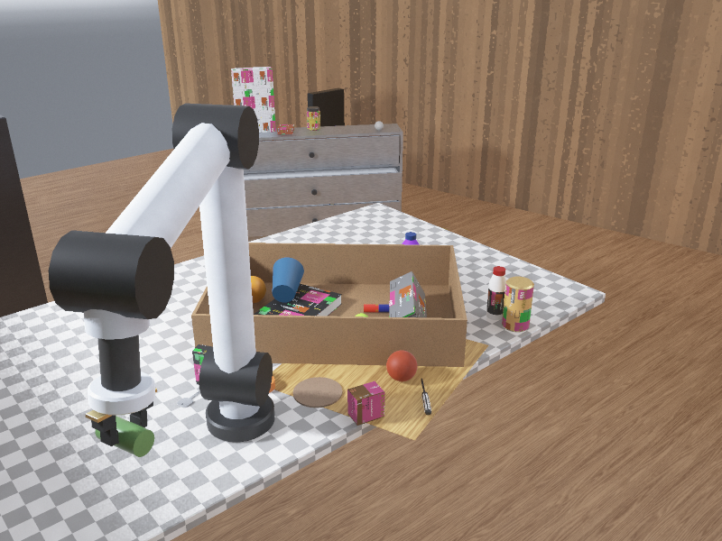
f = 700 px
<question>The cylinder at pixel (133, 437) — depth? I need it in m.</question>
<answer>0.90 m</answer>
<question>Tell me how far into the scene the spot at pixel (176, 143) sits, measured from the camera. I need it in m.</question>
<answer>1.12 m</answer>
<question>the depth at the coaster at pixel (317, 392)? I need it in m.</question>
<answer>1.46 m</answer>
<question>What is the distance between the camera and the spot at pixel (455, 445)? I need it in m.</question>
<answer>2.52 m</answer>
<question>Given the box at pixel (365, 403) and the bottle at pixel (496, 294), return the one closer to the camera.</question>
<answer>The box</answer>
